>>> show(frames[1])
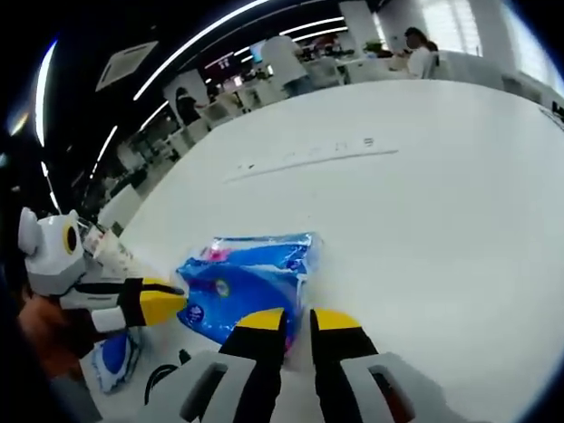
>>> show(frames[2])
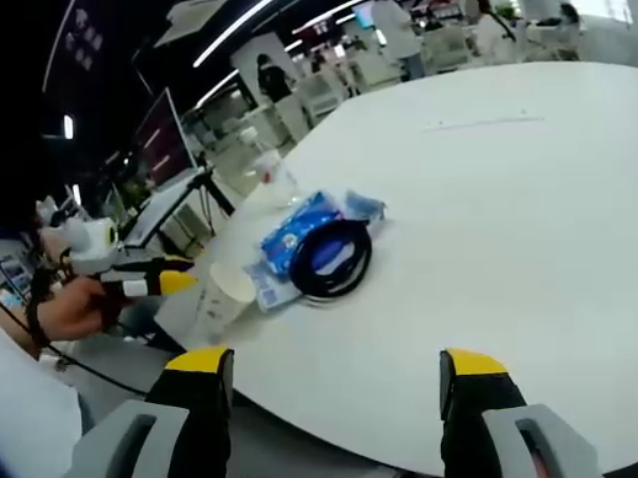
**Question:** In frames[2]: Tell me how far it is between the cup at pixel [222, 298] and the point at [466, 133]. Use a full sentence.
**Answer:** Between the cup at pixel [222, 298] and the point at [466, 133], the distance is 51 centimetres.

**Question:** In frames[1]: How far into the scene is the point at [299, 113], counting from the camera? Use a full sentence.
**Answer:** The depth of the point at [299, 113] is 49 centimetres.

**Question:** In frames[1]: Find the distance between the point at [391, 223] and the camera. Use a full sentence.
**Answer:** The point at [391, 223] sits 15 centimetres from the camera.

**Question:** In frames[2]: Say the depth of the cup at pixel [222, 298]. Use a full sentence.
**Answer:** The image puts the cup at pixel [222, 298] at a depth of 30 centimetres.

